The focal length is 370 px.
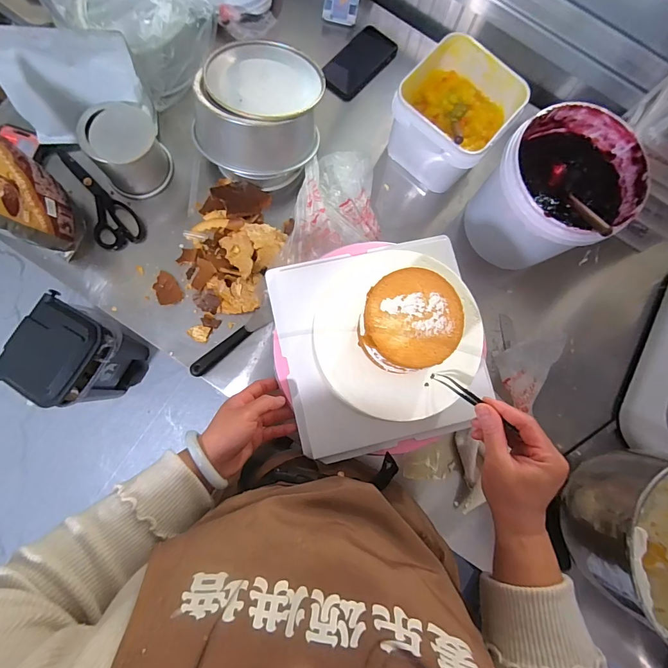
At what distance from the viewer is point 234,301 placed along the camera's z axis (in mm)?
628

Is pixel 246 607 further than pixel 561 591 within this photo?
No

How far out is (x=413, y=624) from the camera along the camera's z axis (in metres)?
0.26

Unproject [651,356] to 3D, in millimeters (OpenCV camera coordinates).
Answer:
(544, 39, 642)

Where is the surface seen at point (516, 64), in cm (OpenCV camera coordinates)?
(34.8, -51.5, 71.6)

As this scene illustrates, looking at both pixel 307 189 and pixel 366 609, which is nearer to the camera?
pixel 366 609

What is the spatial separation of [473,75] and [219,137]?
451mm

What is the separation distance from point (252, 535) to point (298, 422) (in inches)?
8.03

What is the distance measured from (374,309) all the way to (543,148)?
458mm

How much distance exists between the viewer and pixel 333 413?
0.49 metres

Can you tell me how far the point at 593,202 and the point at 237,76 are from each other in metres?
0.58

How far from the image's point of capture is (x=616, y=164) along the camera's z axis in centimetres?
56.7

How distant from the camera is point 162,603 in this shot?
23.9cm

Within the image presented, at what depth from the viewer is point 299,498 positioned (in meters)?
0.35

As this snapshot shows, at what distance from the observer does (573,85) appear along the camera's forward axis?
2.279ft

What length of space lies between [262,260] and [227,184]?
0.506 feet

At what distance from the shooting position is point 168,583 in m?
0.25

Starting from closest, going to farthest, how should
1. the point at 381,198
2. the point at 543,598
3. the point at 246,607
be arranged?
the point at 246,607 → the point at 543,598 → the point at 381,198

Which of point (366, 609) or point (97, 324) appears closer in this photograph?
point (366, 609)

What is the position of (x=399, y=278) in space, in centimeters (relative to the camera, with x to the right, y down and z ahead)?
(6.4, -5.4, 36.7)

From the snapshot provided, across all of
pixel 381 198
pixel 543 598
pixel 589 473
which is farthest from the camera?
pixel 381 198

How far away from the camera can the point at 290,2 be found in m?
0.76

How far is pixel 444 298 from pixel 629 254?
58.4cm
